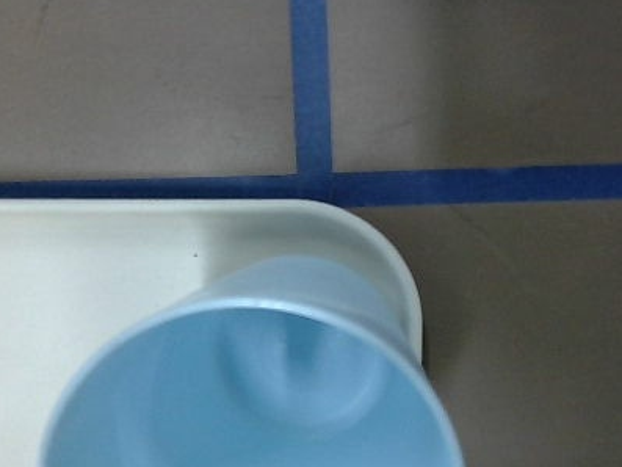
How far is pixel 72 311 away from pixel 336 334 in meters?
0.075

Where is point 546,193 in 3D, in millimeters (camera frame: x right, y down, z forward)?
(66, -11, 199)

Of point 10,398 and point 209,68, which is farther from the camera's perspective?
point 10,398

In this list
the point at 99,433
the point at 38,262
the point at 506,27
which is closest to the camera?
the point at 99,433

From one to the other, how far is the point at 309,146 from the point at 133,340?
7.3cm

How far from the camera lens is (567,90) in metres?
0.193

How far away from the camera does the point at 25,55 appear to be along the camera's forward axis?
205mm

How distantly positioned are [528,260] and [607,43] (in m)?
0.063

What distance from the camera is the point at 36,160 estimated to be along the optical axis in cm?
21.1

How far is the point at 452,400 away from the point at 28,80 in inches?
5.86

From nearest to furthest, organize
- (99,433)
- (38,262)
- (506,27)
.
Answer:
(99,433) < (506,27) < (38,262)

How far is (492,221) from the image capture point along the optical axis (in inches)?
7.94

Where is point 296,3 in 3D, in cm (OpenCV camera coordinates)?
(-0.4, -6.1, 19.6)

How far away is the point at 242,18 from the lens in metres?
0.198

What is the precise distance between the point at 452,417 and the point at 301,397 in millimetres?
46

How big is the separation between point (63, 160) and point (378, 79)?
0.295 ft

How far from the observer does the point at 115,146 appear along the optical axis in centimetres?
20.8

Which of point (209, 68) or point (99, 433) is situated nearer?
point (99, 433)

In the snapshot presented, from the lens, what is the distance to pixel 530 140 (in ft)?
0.646

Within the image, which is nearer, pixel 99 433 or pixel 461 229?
pixel 99 433

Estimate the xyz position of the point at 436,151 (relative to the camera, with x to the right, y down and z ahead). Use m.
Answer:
(0.035, -0.023, 0.200)

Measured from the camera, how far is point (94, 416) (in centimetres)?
15.2

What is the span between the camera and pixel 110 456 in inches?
6.20
